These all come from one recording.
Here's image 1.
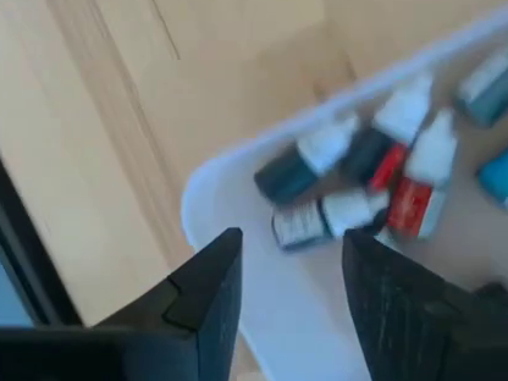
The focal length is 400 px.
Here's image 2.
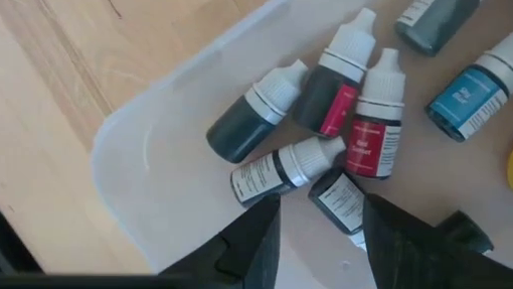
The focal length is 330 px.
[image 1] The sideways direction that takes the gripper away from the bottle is left.
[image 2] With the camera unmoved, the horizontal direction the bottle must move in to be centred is left.
